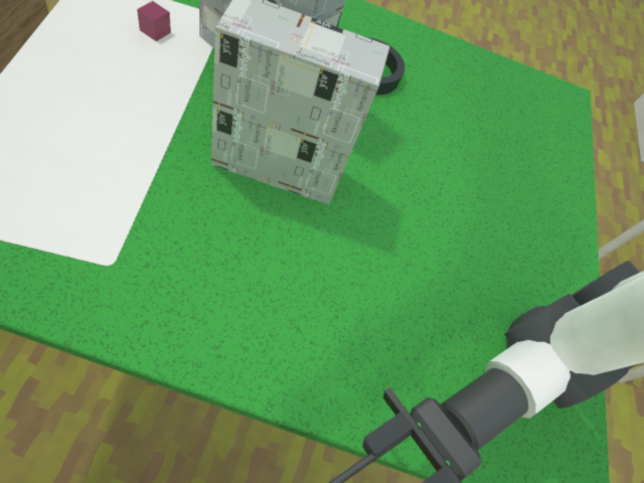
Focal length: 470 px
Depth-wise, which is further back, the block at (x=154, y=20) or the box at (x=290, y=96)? block
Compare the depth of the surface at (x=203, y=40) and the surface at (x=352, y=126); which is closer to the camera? surface at (x=352, y=126)
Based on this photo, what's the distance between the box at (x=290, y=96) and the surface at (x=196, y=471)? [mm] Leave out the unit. 980
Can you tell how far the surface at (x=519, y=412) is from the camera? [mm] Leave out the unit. 381
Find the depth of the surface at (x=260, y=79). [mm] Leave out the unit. 450
